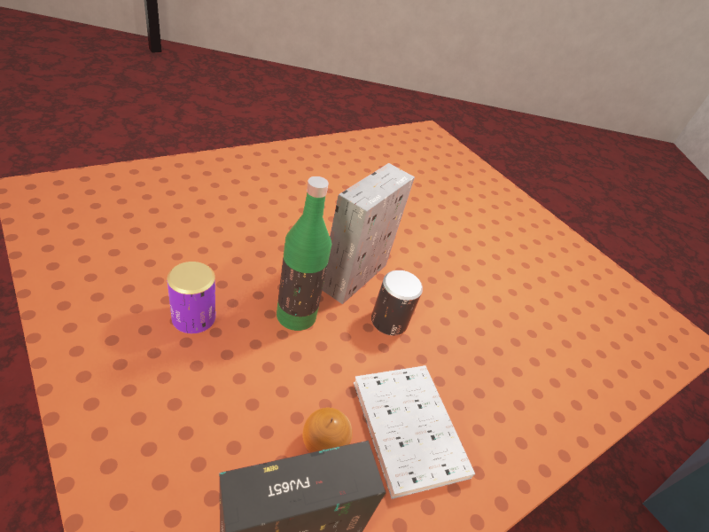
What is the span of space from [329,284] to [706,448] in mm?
1363

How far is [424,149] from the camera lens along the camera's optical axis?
146.6 cm

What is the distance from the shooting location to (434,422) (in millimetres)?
760

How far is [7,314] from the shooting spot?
146.0 centimetres

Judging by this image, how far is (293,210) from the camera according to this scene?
111.9cm

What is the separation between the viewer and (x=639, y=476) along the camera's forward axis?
1471 mm

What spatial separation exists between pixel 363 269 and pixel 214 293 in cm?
29.0

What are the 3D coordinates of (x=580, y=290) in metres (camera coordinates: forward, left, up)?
(1.107, -0.531, -0.057)

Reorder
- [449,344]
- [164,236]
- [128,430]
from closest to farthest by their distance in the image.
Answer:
1. [128,430]
2. [449,344]
3. [164,236]

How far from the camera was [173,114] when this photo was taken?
8.219 feet

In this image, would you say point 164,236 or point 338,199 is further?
point 164,236

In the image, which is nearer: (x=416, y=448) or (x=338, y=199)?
(x=416, y=448)

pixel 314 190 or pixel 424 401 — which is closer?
pixel 314 190

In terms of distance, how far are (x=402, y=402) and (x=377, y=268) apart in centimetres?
31.6

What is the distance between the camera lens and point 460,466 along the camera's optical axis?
713 mm

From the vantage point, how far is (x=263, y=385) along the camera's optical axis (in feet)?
2.527

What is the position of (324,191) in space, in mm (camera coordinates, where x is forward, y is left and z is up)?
(688, 43, 108)

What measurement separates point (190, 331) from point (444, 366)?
0.458 m

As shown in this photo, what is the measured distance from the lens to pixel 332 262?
2.910 ft

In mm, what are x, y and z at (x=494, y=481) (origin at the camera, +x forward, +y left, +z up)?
(727, -216, -332)

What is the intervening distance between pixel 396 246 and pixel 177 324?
51.6 centimetres

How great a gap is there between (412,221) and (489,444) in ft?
1.904

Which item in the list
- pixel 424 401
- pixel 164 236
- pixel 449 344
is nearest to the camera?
pixel 424 401
